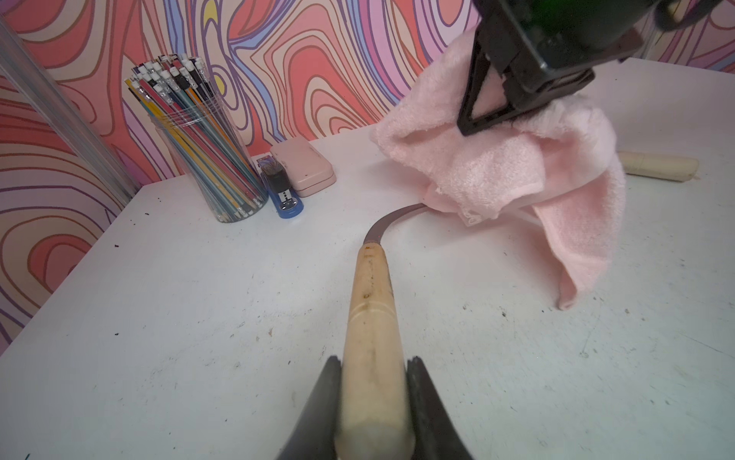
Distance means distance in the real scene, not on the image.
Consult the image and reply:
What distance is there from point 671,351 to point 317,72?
59.4 centimetres

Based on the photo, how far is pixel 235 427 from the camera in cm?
19.1

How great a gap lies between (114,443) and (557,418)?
32.2 cm

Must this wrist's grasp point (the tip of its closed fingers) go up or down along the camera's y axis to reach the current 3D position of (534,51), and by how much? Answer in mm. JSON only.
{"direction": "up", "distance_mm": 134}

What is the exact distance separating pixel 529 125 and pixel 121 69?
0.649 metres

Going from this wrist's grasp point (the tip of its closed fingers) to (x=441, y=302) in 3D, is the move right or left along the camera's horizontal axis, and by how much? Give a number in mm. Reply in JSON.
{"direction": "right", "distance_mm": 66}

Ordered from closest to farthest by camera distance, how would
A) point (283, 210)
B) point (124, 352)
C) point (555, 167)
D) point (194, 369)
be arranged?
point (555, 167)
point (194, 369)
point (124, 352)
point (283, 210)

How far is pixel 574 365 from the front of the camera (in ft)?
0.601

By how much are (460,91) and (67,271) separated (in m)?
0.636

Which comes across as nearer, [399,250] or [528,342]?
[528,342]

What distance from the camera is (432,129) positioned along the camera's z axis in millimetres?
248

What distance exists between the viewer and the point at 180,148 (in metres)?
0.313

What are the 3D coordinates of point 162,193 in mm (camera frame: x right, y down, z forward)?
(-396, -58, 492)

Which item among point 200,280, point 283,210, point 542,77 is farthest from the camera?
point 283,210

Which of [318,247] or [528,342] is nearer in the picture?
[528,342]

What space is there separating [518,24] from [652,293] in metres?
0.226

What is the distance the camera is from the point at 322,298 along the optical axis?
260mm

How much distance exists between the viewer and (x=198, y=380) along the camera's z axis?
0.222 metres

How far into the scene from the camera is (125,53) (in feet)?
1.465

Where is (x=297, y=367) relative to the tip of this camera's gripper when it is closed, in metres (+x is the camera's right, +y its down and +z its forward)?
(-0.060, 0.061, 0.120)

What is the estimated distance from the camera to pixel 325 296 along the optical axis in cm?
26.1

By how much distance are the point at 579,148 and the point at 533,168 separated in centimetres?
2.7

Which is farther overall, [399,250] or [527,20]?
[399,250]

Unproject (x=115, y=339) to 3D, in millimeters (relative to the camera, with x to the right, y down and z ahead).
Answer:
(-265, 111, 268)

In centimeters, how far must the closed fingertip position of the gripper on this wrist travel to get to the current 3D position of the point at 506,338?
15.7

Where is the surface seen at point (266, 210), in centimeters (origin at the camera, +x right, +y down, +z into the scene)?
(-15.6, -2.2, 39.1)

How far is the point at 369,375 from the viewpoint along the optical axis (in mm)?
76
